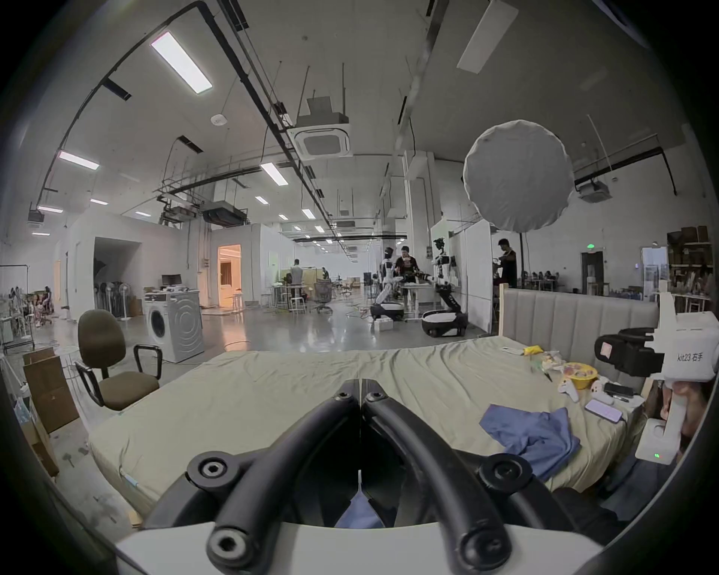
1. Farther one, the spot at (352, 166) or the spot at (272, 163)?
The spot at (352, 166).
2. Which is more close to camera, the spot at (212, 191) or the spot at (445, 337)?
The spot at (445, 337).
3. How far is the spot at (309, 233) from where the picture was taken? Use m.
8.01 meters.
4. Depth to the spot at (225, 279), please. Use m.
6.93 meters.
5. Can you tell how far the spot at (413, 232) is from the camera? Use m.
6.24 meters.
